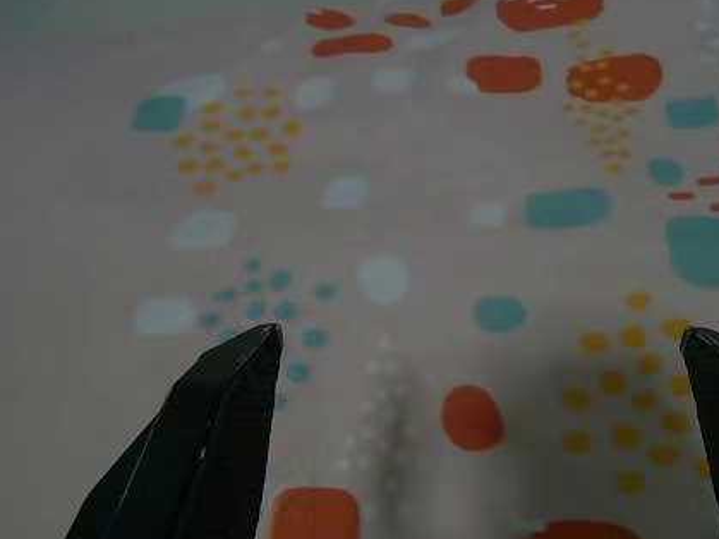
(1) the depth at the spot at x=306, y=157?
Solution: ~283 mm
(2) Any idea how far the spot at x=57, y=325 is from the spot at x=239, y=215?
Solution: ~82 mm
(3) Does the spot at x=249, y=460 sit beyond the 74 mm mark from the camera?
Solution: yes
(4) What's the camera depth reading for the spot at x=256, y=466?
Solution: ~99 mm
